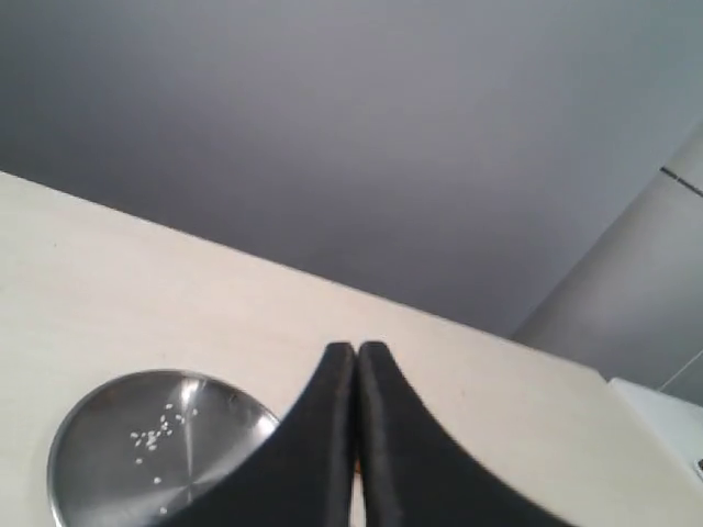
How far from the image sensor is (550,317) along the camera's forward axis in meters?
1.387

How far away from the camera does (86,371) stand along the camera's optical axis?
44.4cm

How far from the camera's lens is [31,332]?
44.8cm

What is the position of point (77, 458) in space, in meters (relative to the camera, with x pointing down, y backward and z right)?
(0.150, -0.373, -0.186)

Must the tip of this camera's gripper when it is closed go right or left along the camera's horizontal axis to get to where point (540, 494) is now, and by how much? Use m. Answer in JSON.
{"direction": "right", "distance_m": 0.221}

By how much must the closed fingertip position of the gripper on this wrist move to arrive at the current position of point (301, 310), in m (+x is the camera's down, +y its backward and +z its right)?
(0.060, -0.578, -0.064)

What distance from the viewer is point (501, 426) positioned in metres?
0.715

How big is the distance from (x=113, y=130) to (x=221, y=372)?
1.831 ft

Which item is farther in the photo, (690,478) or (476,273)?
(476,273)

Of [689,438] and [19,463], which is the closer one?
[19,463]

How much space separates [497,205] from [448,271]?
181mm

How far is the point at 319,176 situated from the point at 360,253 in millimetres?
202

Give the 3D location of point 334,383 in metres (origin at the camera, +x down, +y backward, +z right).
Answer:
(0.025, -0.095, -0.003)

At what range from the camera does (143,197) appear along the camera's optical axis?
0.976 metres

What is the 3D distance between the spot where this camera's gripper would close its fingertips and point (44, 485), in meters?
0.333

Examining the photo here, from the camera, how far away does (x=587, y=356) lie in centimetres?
133.6

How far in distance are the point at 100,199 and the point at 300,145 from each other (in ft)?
1.201

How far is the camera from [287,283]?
73.3cm

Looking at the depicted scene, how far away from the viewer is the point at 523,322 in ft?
4.316

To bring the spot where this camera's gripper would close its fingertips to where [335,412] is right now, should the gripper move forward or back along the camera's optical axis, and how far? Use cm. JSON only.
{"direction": "back", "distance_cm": 3.3}

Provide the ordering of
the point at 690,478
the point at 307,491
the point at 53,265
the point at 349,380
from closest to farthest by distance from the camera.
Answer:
the point at 307,491
the point at 349,380
the point at 53,265
the point at 690,478

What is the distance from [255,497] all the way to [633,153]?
3.972 ft

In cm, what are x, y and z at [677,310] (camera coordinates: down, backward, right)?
(15.9, -121.6, 72.9)

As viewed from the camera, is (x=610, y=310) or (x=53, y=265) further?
(x=610, y=310)

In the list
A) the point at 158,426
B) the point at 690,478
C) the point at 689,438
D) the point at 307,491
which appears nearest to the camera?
the point at 307,491

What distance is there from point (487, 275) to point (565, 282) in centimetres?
27.8

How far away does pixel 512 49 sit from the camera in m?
0.951
